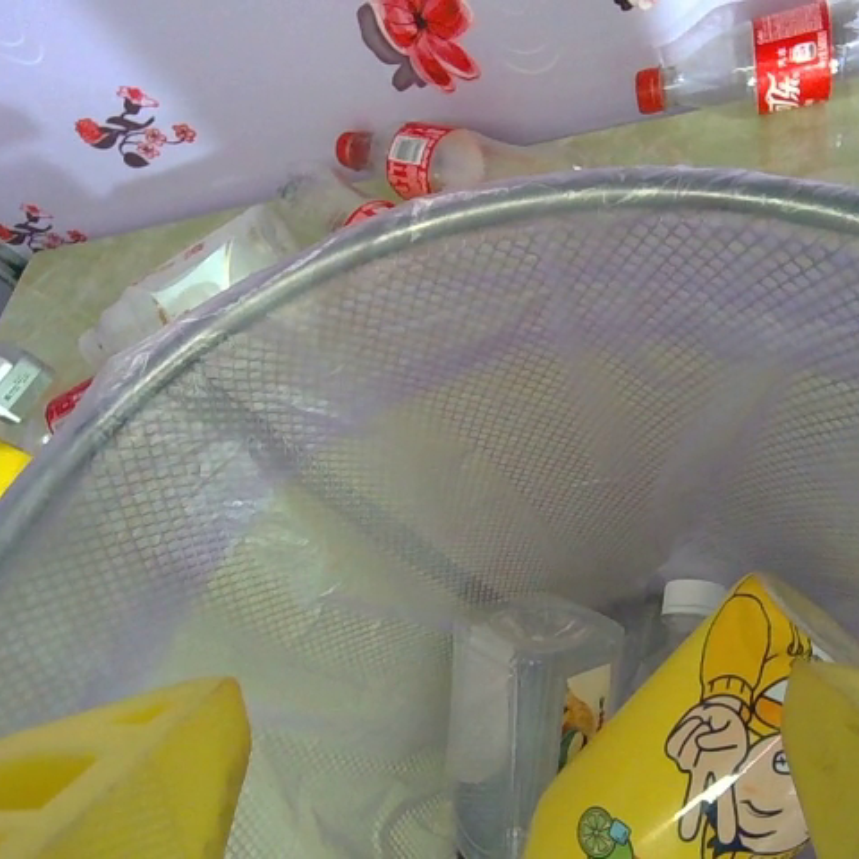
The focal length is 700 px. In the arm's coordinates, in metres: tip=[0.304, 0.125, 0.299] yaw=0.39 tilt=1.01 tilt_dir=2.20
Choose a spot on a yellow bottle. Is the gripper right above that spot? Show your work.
Yellow bottle: at (711, 754)
Where the gripper would land: (680, 774)
Error right in the picture ≈ 0.010 m
Error up in the picture ≈ 0.005 m
Picture right, in the arm's axes = (cos(yaw), sin(yaw)) = (cos(0.39), sin(0.39)) = (0.925, 0.380)
Picture up, in the arm's axes = (-sin(yaw), cos(yaw)) = (-0.380, 0.925)
Move = error right × picture right + error up × picture up = 0.010 × (0.925, 0.380) + 0.005 × (-0.380, 0.925) = (0.007, 0.008) m
Target = tip + move = (0.304, 0.125) + (0.007, 0.008) = (0.311, 0.133) m
Distance to move = √(0.007² + 0.008²) = 0.011 m
Lined up (within 0.02 m)? 0.011 < 0.02, so yes
